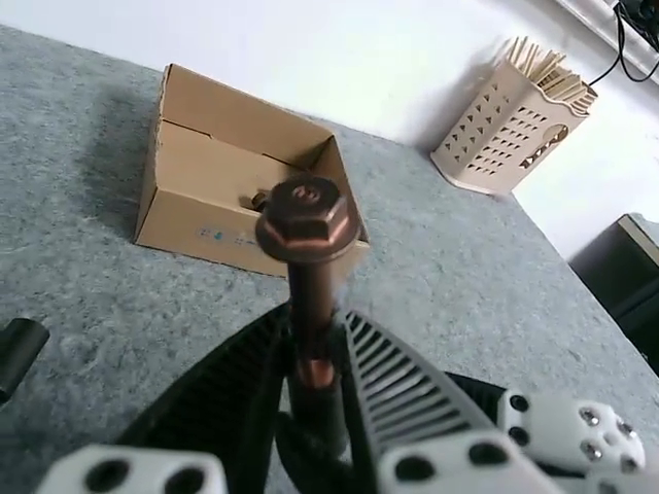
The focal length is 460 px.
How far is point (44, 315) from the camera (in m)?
0.230
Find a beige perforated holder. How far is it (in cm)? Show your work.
Position in the image: (515, 128)
Endpoints: (468, 188), (542, 91)
Size in the image = √((542 - 468)² + (188 - 91)²) = 122 px
Physical size ≈ 15.0 cm
Distance from the camera = focal length · physical size / size in the image = 460 · 15.0 / 122 = 56.6 cm
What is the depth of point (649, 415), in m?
0.475
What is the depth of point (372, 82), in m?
0.543
